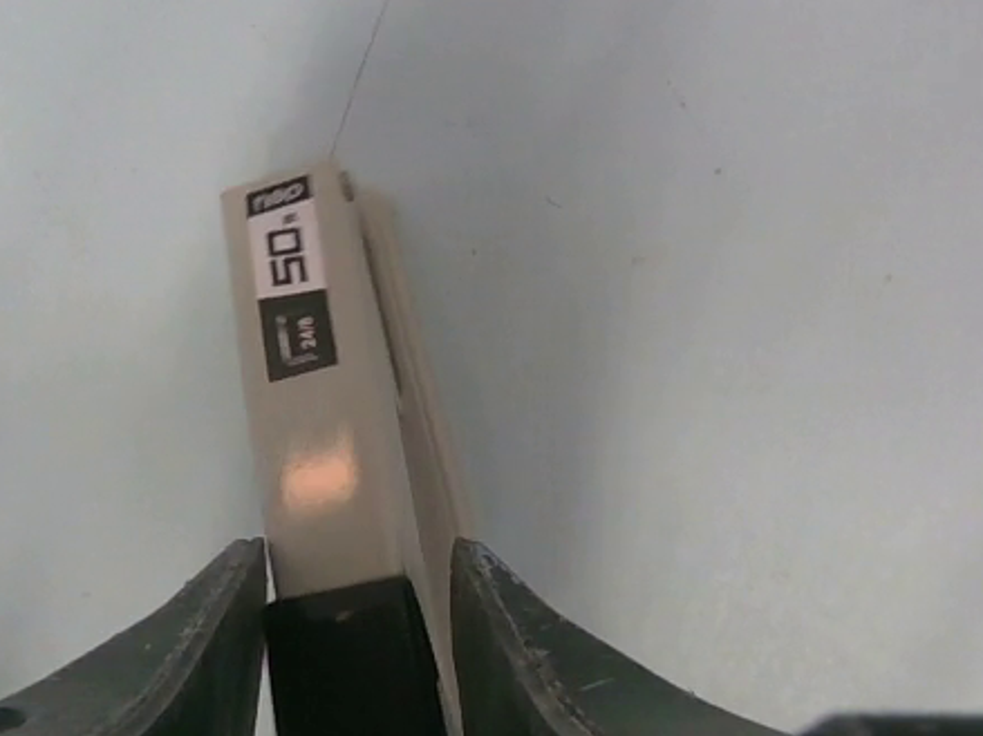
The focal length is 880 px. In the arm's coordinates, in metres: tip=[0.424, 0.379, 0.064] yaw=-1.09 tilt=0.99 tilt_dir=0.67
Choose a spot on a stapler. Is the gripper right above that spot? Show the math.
Stapler: at (321, 410)
Spot straight below the gripper: (356, 559)
Gap right in the picture ≈ -0.007 m
Gap up in the picture ≈ 0.026 m
Picture right, in the arm's axes = (cos(yaw), sin(yaw)) = (cos(-1.09), sin(-1.09)) = (0.462, -0.887)
Picture up, in the arm's axes = (-sin(yaw), cos(yaw)) = (0.887, 0.462)
Move = gap right · picture right + gap up · picture up = -0.007 · (0.462, -0.887) + 0.026 · (0.887, 0.462) = (0.020, 0.018) m
Target = tip + move = (0.424, 0.379) + (0.020, 0.018) = (0.444, 0.397) m
Length of the move = √(0.020² + 0.018²) = 0.027 m
Lined up (within 0.02 m)? 0.027 ≥ 0.02, so no
